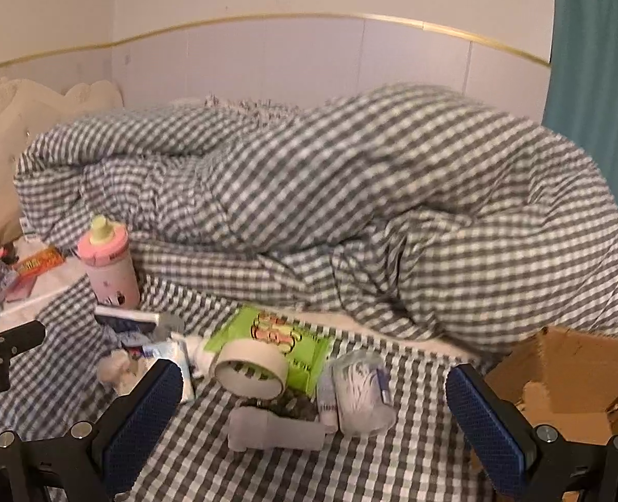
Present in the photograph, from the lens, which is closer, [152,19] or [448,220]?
[448,220]

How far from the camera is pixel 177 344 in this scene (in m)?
0.344

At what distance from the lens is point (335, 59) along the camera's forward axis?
1060 millimetres

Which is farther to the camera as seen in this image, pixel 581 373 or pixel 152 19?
pixel 152 19

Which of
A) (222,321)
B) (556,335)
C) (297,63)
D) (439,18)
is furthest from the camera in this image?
(297,63)

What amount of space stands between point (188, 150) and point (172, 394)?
0.536 m

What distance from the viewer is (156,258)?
1.626 feet

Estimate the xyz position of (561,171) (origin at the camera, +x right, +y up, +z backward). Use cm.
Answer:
(40.0, 13.6, -37.7)

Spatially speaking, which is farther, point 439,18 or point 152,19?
point 152,19

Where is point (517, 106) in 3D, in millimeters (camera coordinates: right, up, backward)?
(774, 558, -919)

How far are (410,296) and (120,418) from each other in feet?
1.268

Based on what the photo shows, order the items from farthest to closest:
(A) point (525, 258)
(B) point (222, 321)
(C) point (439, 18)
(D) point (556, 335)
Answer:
(C) point (439, 18) > (B) point (222, 321) > (A) point (525, 258) > (D) point (556, 335)

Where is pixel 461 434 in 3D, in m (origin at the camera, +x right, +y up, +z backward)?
(0.178, -0.211, -0.294)

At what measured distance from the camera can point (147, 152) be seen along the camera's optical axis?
51.9 cm

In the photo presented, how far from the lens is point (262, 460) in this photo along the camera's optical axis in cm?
27.6

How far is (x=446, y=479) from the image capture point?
0.248 metres

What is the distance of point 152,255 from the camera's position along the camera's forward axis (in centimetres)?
49.8

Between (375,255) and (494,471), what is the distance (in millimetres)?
368

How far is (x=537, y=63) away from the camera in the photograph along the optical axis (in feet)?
2.625

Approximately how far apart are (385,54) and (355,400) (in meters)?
1.148

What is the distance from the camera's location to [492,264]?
347 mm

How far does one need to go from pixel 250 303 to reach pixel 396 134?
13.04 inches

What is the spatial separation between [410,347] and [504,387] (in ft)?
0.566
